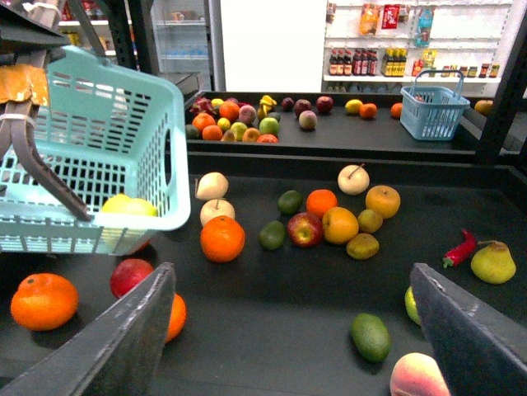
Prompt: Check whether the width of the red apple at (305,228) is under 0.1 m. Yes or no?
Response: Yes.

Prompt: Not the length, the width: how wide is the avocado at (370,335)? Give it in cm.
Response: Approx. 5.9 cm.

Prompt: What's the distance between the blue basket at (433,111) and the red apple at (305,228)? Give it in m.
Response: Approx. 0.961 m.

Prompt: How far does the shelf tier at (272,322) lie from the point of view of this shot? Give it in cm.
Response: Approx. 58.1 cm.

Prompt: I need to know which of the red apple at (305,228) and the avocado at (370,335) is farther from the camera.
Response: The red apple.

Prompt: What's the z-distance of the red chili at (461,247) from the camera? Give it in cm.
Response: Approx. 73.5 cm.

